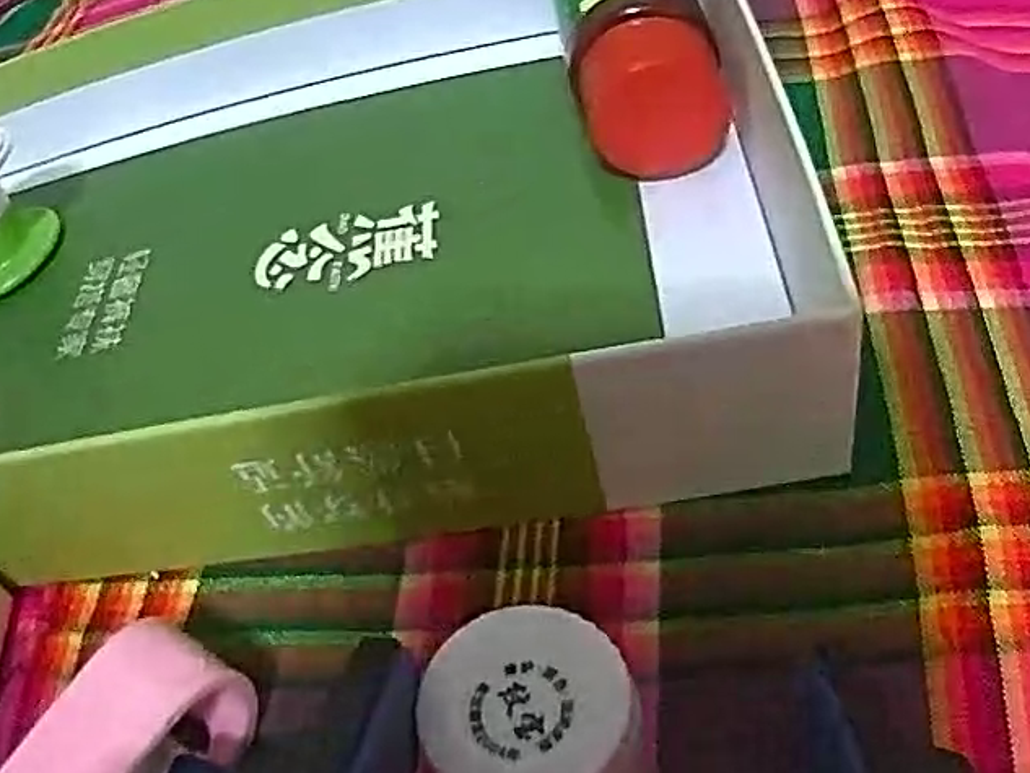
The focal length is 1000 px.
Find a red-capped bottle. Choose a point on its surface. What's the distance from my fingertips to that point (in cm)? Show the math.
Where the fingertips would meet: pixel (608, 688), depth ≈ 12.9 cm
Red-capped bottle: pixel (645, 54), depth ≈ 17.7 cm
Forward = object depth − fingertip depth = 17.7 − 12.9 = 4.8 cm
Right of the fingertips ≈ 0.7 cm
Down from the fingertips ≈ -10.3 cm
Straight-line distance = √(forward² + right² + down²) = √(4.8² + 0.7² + (-10.3)²) = 11.4 cm
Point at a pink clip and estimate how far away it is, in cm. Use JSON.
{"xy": [104, 754], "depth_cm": 11.4}
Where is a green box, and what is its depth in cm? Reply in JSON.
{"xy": [316, 485], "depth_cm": 13.9}
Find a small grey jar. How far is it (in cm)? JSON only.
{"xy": [531, 721], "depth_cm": 11.6}
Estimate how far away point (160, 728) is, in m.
0.117
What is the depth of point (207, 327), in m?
0.192
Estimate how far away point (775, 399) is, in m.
0.133
